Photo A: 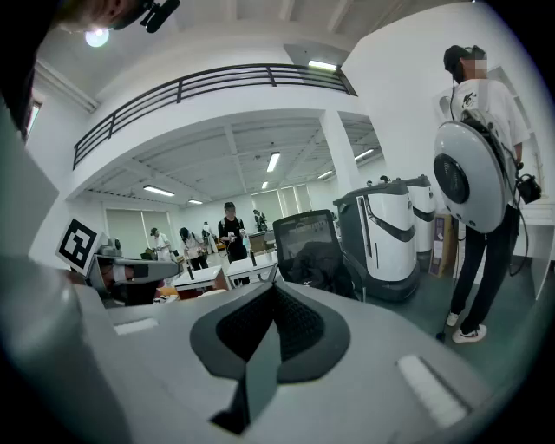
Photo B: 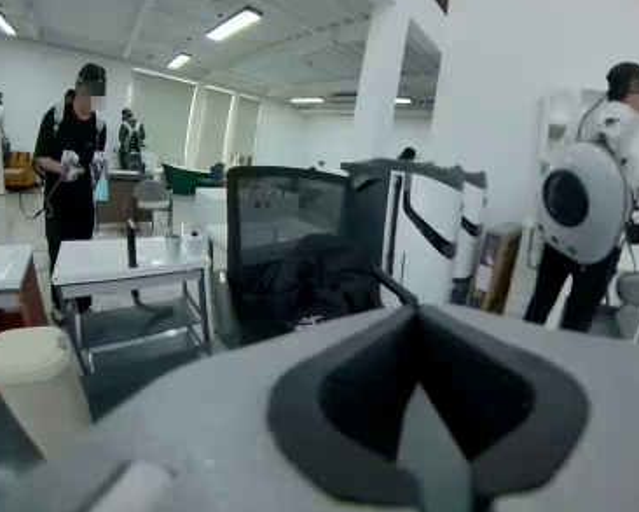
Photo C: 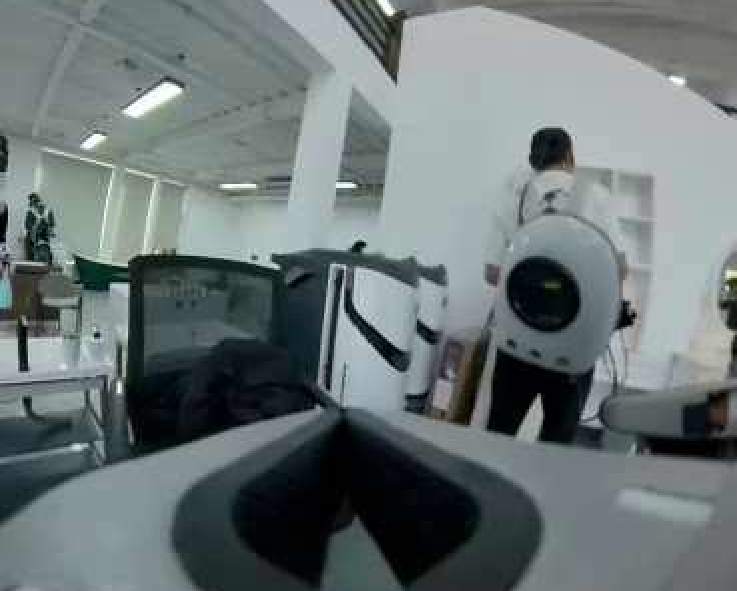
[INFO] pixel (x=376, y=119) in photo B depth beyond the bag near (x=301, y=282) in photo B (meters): 0.99
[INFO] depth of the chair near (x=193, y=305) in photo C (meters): 0.84
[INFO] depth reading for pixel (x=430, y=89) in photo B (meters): 3.70
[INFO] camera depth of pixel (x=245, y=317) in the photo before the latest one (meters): 0.91
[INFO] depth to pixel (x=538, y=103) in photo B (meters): 1.57
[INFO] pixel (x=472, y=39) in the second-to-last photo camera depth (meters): 1.81
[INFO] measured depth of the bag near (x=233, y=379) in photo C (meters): 0.68
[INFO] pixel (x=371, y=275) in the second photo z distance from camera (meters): 0.86
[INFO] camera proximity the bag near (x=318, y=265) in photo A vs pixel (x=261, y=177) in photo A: bag near (x=318, y=265) in photo A
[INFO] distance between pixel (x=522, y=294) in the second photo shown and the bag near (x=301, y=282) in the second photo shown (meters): 1.74
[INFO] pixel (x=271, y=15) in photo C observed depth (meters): 1.28
